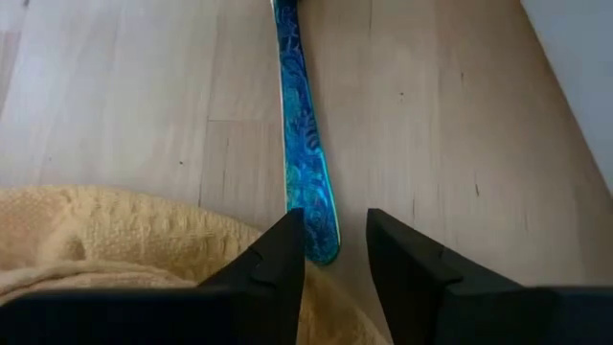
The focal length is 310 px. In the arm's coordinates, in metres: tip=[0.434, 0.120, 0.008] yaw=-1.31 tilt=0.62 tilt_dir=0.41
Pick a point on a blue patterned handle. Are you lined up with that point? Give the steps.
Blue patterned handle: pixel (307, 181)
Spot straight below the gripper: (336, 226)
Error right in the image ~ -0.011 m
Error up in the image ~ 0.017 m
Image right, in the arm's axes = (cos(yaw), sin(yaw)) = (cos(-1.31), sin(-1.31)) = (0.258, -0.966)
Image up, in the arm's axes = (-sin(yaw), cos(yaw)) = (0.966, 0.258)
Move = error right * image right + error up * image up = -0.011 * (0.258, -0.966) + 0.017 * (0.966, 0.258) = (0.014, 0.015) m
Goal = tip + move = (0.434, 0.120) + (0.014, 0.015) = (0.448, 0.135) m
Length of the move = sqrt(0.014**2 + 0.015**2) = 0.021 m
Lined up (within 0.02 m)? 0.021 >= 0.02, so no
